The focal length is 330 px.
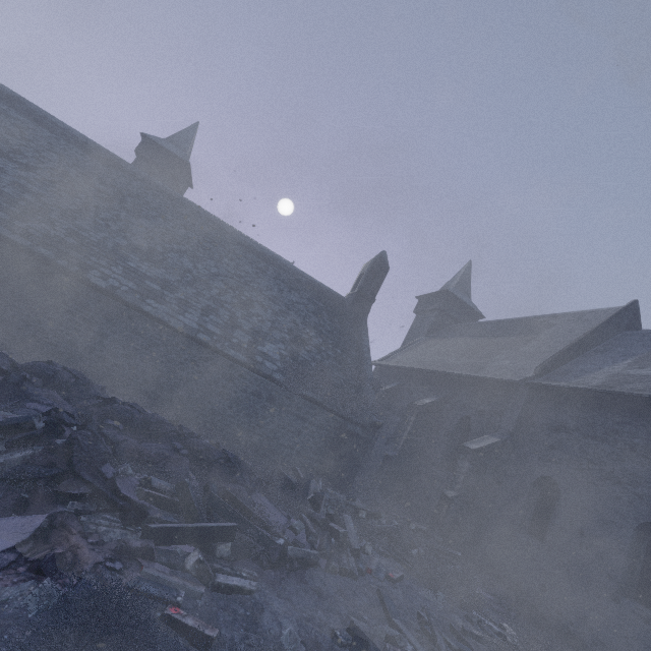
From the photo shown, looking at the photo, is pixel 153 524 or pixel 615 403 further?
pixel 615 403

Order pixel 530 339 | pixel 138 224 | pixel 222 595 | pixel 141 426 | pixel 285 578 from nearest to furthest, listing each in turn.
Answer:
1. pixel 222 595
2. pixel 285 578
3. pixel 141 426
4. pixel 138 224
5. pixel 530 339

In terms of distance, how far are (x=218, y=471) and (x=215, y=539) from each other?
2515 millimetres

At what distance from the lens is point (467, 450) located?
12.1m

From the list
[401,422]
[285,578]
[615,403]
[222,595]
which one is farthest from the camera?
[401,422]

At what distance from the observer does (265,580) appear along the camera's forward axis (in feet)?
17.5

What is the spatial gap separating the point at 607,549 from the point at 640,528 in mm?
981

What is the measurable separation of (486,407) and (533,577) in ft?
19.4

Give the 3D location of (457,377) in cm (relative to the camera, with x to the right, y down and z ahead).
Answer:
(673, 268, 1662)

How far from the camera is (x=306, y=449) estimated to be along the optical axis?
40.9ft

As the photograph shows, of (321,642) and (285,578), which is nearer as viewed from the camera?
(321,642)

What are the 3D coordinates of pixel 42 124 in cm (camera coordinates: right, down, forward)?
(-1356, -961, 1558)

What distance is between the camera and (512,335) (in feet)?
60.5

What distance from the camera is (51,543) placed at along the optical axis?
3773 millimetres

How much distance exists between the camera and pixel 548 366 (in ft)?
43.2

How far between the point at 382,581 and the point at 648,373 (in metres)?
10.6

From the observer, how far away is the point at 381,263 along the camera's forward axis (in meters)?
20.3

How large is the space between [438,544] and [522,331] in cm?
1245

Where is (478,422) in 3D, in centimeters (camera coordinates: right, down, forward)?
(657, 417, 1398)

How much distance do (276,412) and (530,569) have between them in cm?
937

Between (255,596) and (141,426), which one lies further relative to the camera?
(141,426)

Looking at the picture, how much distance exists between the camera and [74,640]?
280 cm

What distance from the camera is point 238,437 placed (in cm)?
1173
